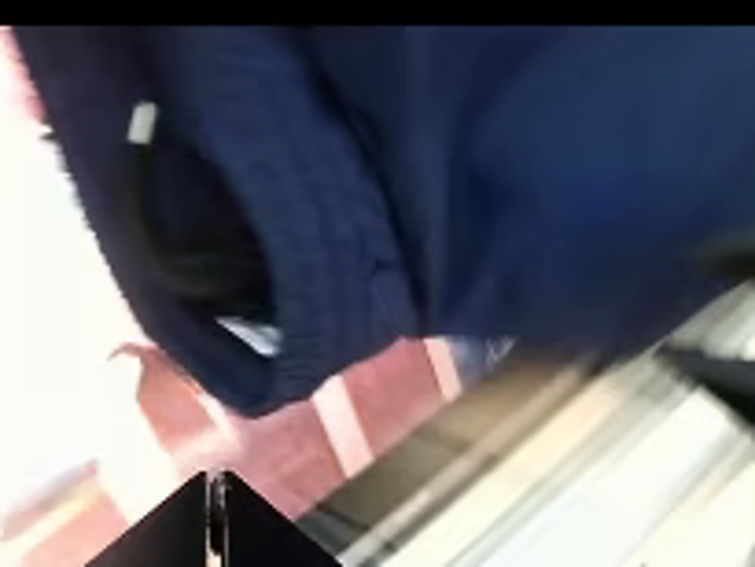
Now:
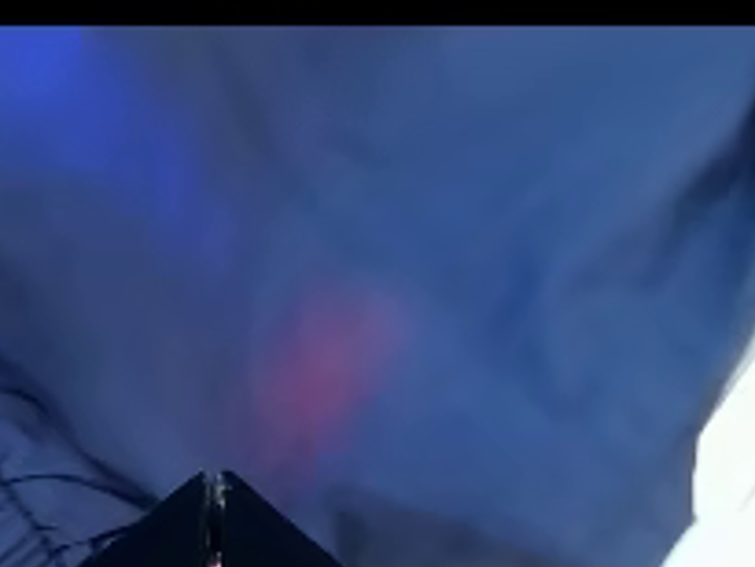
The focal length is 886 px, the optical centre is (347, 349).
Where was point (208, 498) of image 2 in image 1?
on the gripper
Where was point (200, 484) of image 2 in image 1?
on the gripper
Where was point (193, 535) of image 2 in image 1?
on the gripper
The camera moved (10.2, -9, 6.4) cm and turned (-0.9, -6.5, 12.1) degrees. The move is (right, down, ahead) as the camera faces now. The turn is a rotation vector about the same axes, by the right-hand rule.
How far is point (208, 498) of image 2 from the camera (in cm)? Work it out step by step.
Match in image 1: it moves with the camera, so can't triangulate
Depth by eye ≈ 14.7 cm
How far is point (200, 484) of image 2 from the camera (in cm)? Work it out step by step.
Match in image 1: it moves with the camera, so can't triangulate
Depth by eye ≈ 15.4 cm
